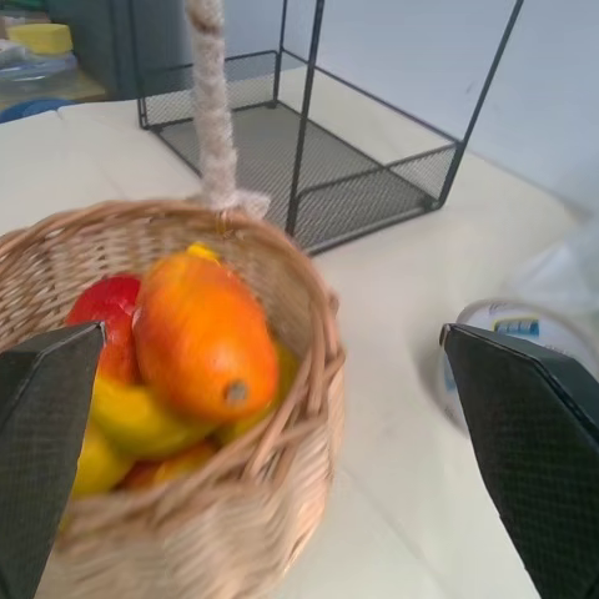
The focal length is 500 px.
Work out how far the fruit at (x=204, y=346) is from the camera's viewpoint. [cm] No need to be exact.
18
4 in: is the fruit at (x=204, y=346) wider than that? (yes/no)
no
